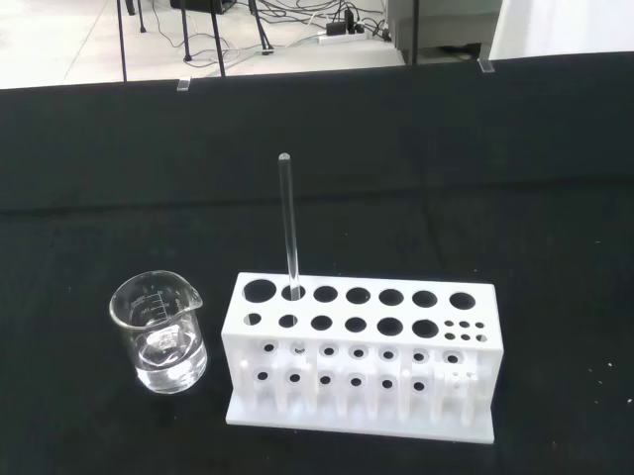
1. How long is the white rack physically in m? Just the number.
0.227
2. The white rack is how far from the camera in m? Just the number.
0.509
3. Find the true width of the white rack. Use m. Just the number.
0.132
